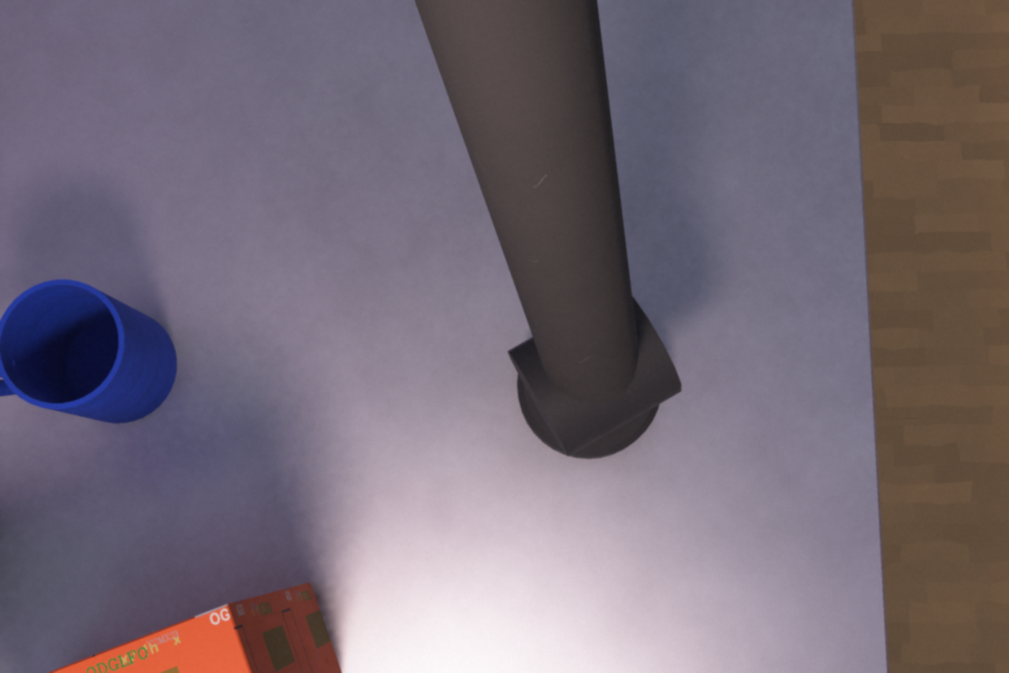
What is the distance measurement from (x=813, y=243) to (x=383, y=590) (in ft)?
1.096

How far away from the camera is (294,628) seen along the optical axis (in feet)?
2.306

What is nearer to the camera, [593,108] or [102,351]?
[593,108]

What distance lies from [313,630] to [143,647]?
176 millimetres

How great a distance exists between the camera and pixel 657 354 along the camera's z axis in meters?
0.682

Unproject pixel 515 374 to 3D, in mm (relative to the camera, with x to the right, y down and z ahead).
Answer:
(6, 23, 810)

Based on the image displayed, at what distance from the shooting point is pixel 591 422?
27.03 inches

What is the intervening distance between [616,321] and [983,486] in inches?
49.27

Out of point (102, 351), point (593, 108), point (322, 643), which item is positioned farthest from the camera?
point (102, 351)

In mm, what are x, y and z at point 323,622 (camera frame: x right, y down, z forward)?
(-107, 169, 789)

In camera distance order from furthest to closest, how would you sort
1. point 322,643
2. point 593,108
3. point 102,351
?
point 102,351
point 322,643
point 593,108

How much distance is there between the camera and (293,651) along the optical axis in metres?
0.680

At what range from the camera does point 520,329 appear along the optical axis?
814 millimetres

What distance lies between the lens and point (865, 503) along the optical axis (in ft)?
2.604

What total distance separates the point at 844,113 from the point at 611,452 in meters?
0.259

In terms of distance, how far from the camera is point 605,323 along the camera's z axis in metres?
0.575

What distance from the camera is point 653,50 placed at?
2.742 feet

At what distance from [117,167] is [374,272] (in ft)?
0.575

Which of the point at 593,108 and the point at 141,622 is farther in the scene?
the point at 141,622

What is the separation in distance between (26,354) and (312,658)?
0.769ft

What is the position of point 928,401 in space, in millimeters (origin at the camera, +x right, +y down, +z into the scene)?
(541, 83, 1704)

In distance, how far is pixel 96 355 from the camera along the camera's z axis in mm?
814

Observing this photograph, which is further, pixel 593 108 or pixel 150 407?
pixel 150 407
